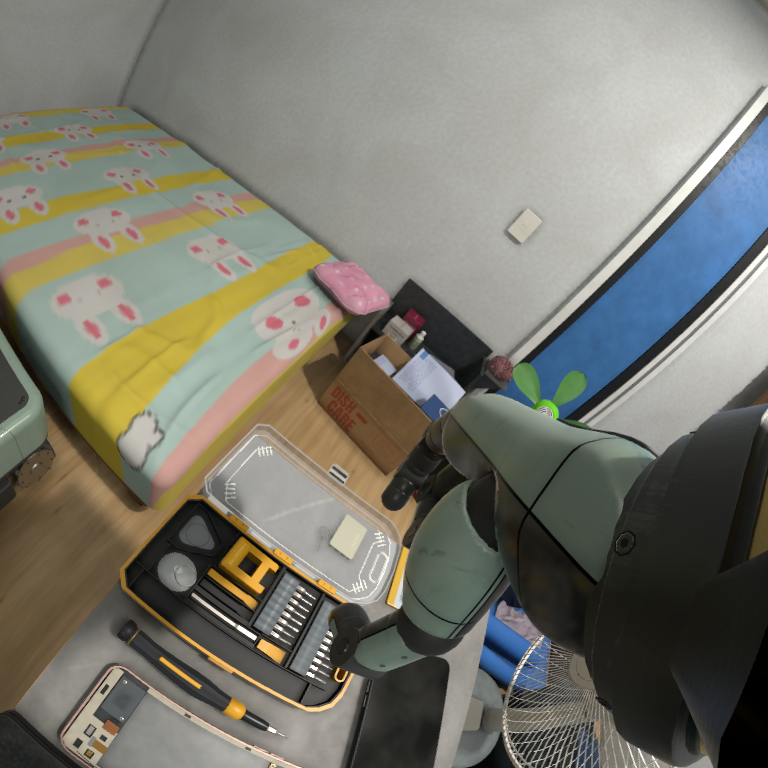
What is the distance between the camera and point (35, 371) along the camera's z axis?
580 millimetres

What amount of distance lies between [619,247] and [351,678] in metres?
1.43

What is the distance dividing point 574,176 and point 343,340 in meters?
1.15

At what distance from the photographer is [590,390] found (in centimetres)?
136.8

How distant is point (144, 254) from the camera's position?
0.81 metres

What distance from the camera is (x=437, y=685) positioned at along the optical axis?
0.764 feet

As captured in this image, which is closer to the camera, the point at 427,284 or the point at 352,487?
the point at 352,487

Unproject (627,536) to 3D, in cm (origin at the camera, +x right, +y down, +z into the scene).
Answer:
(3.6, 2.2, 4.3)

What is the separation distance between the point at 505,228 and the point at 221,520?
130.4 centimetres

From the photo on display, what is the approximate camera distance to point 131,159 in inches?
40.93

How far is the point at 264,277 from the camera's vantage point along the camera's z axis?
1065mm

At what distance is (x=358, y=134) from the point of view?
1197 mm

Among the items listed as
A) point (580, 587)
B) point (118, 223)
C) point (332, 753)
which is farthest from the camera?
point (118, 223)

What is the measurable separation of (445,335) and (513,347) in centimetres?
28.1

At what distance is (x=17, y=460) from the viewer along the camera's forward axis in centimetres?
44.0

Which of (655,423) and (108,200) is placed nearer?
(108,200)

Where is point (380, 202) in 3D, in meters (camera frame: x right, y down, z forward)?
(-0.013, -0.699, 1.311)

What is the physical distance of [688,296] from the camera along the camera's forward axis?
41.21 inches

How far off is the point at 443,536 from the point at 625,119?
1.48 meters

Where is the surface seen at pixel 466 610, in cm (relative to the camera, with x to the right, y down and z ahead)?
(2.2, 5.9, 8.3)

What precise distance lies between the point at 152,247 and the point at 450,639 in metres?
1.10

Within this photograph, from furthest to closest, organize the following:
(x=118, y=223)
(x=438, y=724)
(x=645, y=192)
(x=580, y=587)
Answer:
1. (x=645, y=192)
2. (x=118, y=223)
3. (x=438, y=724)
4. (x=580, y=587)

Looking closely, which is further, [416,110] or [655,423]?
[655,423]
